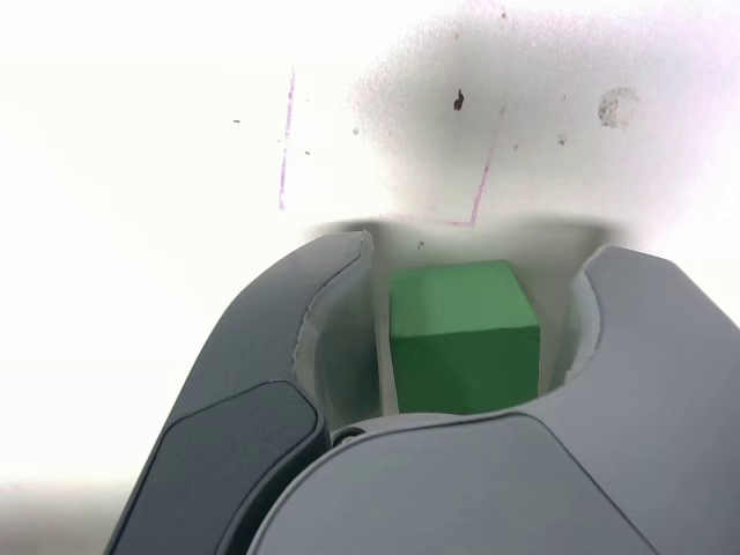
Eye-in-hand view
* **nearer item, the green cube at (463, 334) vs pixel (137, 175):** the green cube at (463, 334)
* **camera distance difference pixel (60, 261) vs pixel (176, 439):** 9.2 cm
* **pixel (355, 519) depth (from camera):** 5.3 cm
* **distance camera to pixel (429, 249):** 15.0 cm
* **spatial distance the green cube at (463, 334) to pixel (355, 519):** 7.3 cm
